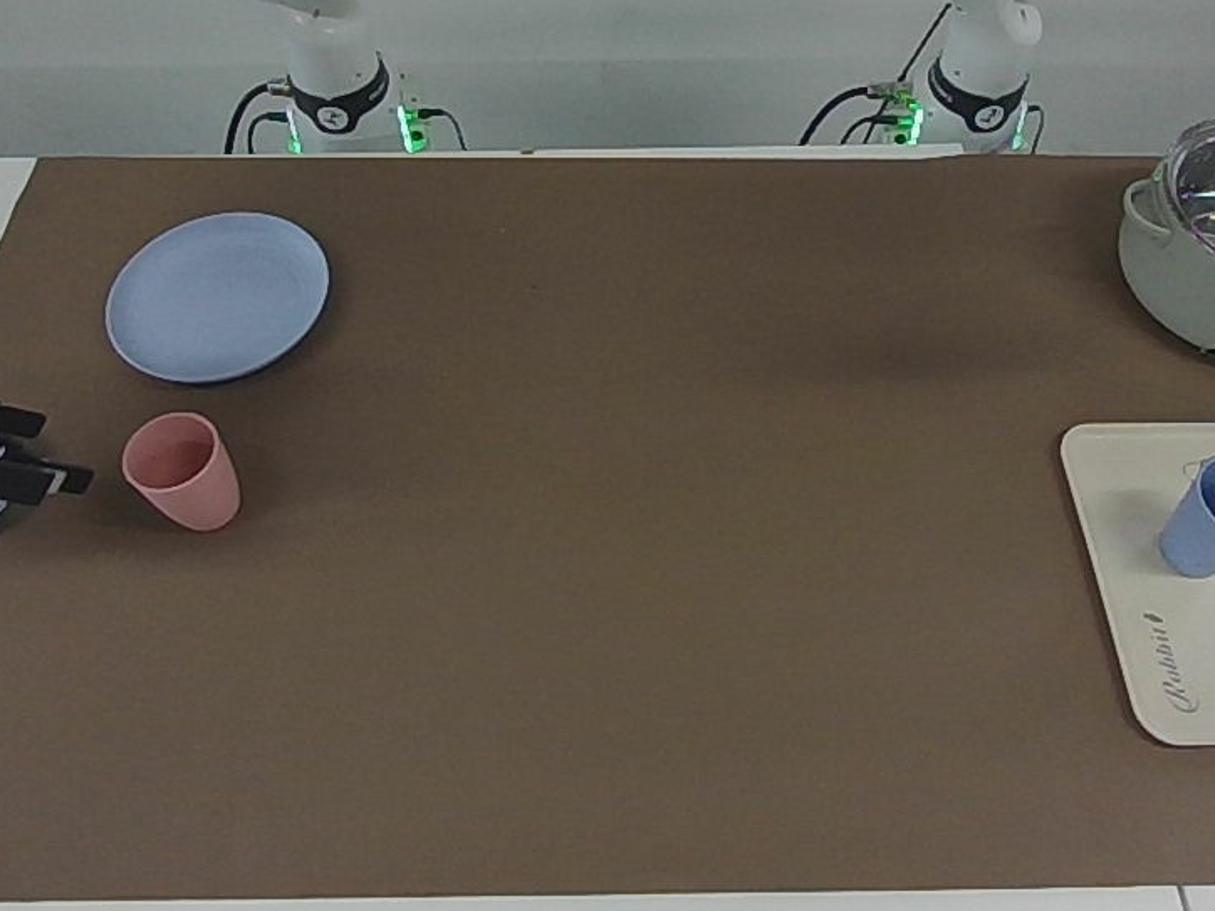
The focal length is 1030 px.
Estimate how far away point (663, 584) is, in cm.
92.8
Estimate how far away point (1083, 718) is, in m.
0.864
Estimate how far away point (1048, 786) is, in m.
0.834
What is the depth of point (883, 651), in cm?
89.8
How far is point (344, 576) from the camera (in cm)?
92.7
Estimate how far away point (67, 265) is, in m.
1.130
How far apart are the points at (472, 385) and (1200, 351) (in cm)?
75.8
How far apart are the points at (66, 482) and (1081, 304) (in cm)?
98.4
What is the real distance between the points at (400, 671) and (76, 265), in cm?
61.2
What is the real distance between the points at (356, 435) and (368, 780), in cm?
33.1
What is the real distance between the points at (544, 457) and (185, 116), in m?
1.348
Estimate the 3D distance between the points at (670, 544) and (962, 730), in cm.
29.5
